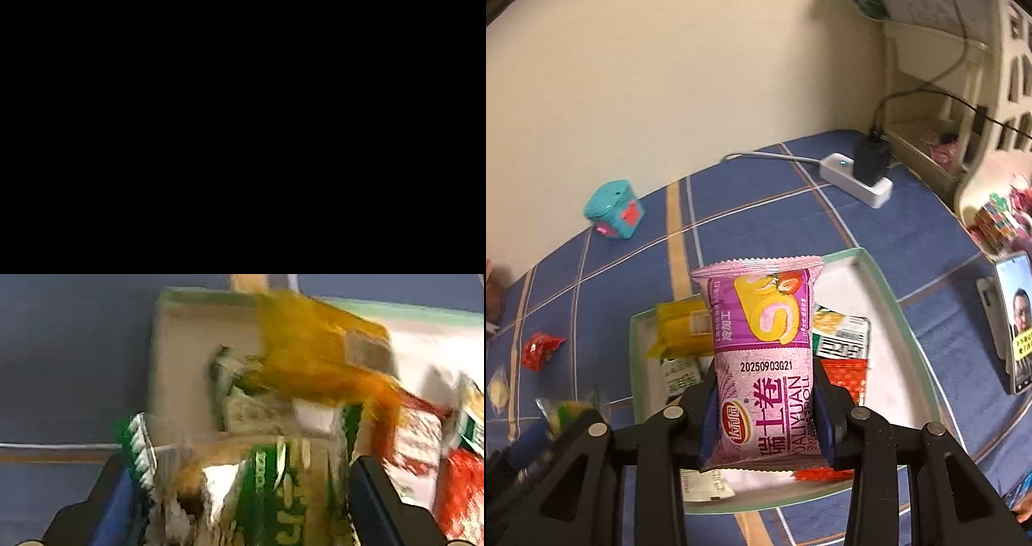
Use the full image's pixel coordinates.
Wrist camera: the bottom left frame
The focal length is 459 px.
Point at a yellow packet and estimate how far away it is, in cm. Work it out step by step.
Location: (317, 343)
Edge pixels: (312, 401), (334, 306)
Apparent size = √((334 − 312)² + (401 − 306)²) = 98 px
Actual size ≈ 5.2 cm
Depth = focal length × actual size / apparent size = 459 × 5.2 / 98 = 24.4 cm
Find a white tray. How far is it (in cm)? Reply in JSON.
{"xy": [183, 321], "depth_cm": 28.9}
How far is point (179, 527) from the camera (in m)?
0.10
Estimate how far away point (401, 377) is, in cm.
30.4
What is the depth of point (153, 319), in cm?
29.1
